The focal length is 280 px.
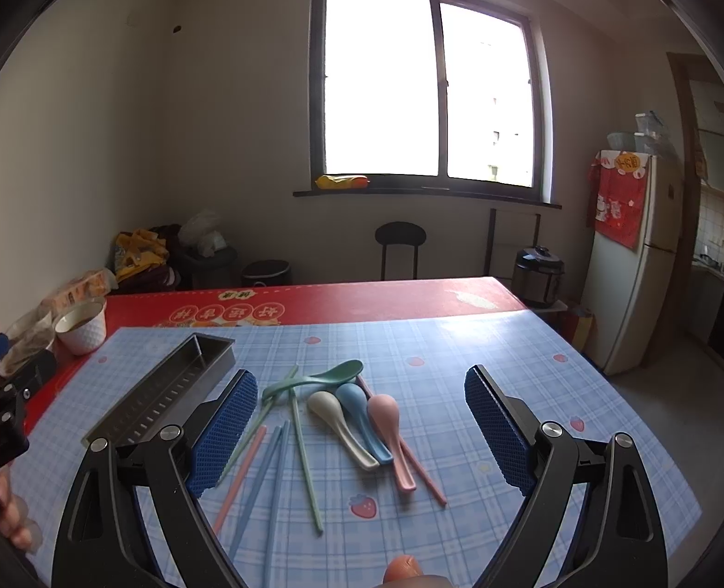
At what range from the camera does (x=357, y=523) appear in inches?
7.86

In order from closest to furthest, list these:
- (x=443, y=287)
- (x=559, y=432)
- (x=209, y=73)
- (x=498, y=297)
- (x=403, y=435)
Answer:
(x=559, y=432) → (x=403, y=435) → (x=498, y=297) → (x=443, y=287) → (x=209, y=73)

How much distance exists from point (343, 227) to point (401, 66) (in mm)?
989

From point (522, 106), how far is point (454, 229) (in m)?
1.005

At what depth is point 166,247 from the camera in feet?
3.312

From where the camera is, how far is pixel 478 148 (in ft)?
4.620

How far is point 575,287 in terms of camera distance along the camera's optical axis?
1.615m

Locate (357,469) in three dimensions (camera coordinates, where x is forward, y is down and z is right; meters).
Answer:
(0.259, 0.184, -0.005)

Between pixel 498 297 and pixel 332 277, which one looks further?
pixel 332 277

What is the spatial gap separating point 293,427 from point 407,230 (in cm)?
114.7

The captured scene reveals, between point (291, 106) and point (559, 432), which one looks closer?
point (559, 432)

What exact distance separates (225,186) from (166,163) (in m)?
0.399

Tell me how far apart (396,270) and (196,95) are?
1.440 meters

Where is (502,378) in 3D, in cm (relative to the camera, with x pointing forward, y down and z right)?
(38.1, 12.7, 21.3)

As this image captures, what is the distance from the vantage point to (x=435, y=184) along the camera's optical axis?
56.89 inches

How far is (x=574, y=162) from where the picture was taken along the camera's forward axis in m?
1.281

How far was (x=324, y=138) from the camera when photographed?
4.354 feet

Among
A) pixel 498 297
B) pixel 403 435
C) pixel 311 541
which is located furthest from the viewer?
pixel 498 297

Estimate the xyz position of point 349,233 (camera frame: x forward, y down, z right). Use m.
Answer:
(1.392, -0.300, -0.060)

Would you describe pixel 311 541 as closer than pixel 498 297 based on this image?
Yes

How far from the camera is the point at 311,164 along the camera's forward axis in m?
1.270

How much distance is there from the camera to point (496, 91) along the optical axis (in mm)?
1265

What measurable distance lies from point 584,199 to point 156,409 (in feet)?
7.179
